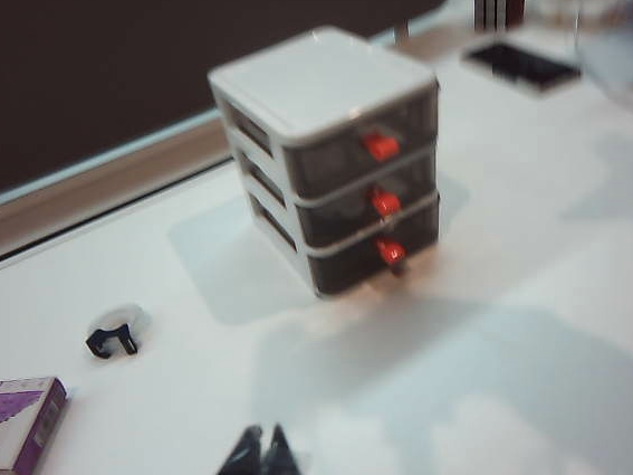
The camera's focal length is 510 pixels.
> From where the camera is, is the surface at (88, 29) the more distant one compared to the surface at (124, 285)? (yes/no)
Yes.
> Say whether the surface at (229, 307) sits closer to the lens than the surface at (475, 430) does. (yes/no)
No.
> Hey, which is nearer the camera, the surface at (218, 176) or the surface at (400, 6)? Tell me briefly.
The surface at (218, 176) is the nearer one.
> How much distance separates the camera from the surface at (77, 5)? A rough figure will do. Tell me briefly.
It's roughly 597 millimeters from the lens.
